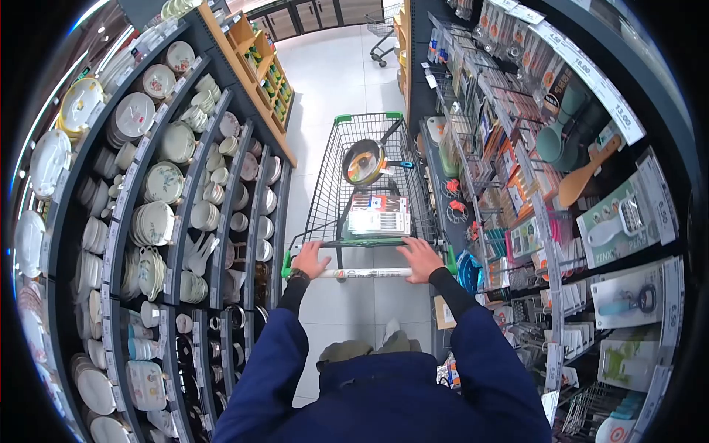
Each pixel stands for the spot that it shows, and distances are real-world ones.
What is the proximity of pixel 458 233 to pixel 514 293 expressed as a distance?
55.6 centimetres

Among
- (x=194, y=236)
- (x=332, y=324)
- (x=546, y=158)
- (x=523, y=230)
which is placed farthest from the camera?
(x=332, y=324)

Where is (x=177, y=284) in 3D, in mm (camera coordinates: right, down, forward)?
(-748, 222, 695)

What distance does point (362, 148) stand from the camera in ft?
3.98

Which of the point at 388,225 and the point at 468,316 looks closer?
the point at 468,316

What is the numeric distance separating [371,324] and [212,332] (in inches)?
41.27

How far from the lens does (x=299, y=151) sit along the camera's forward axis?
214.0cm

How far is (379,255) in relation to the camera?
1.70m

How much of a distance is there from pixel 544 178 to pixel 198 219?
4.815ft

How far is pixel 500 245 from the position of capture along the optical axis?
73.1cm

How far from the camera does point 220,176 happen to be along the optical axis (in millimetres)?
1107

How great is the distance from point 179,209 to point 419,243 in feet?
3.16

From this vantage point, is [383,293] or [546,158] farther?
[383,293]

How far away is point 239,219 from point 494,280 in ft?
4.80

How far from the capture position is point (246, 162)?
4.763 ft

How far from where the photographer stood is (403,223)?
1.16 m

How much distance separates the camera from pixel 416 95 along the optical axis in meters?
1.32

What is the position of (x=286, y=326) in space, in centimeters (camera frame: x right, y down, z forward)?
(-15.0, 19.8, 42.1)

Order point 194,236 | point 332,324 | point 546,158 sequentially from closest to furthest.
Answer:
point 546,158 < point 194,236 < point 332,324

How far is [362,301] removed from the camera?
5.093 ft

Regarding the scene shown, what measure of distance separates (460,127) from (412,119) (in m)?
0.70

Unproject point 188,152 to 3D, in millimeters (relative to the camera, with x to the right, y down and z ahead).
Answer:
(-868, -395, 866)

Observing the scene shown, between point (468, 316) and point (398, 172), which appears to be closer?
point (468, 316)
